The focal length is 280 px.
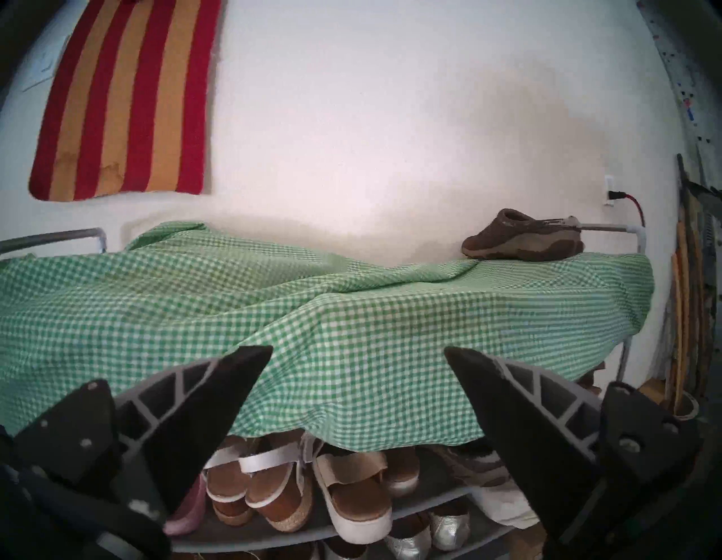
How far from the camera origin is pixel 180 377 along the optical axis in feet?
0.24

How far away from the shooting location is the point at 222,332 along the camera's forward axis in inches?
7.01

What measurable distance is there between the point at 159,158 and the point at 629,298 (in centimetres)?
77.0

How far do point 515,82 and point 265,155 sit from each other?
63.7 centimetres

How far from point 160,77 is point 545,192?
90.0cm

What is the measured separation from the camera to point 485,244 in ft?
1.59

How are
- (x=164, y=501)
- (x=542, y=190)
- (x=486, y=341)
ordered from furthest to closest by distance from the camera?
1. (x=542, y=190)
2. (x=486, y=341)
3. (x=164, y=501)

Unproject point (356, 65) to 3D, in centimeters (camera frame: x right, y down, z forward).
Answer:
(-0.5, -41.7, 49.5)

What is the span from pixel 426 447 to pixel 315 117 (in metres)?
0.60

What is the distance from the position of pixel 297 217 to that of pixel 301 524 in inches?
18.16

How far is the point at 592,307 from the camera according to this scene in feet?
0.88

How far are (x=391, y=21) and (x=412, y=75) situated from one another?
0.13 meters

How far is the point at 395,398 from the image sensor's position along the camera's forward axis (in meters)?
0.20

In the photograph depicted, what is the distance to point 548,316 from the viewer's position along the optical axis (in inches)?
9.72

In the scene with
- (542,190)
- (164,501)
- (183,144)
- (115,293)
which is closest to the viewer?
(164,501)

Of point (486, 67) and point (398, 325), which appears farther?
point (486, 67)

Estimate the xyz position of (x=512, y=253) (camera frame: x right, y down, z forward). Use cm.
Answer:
(24.2, -3.9, 41.7)

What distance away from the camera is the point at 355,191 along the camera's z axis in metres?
0.53

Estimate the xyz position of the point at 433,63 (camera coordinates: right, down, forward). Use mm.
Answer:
(162, -467, 537)

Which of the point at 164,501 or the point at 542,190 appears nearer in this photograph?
the point at 164,501

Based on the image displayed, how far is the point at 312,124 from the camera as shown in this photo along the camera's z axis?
49.0 cm

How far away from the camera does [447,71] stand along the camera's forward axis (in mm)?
549

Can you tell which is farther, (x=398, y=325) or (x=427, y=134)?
(x=427, y=134)
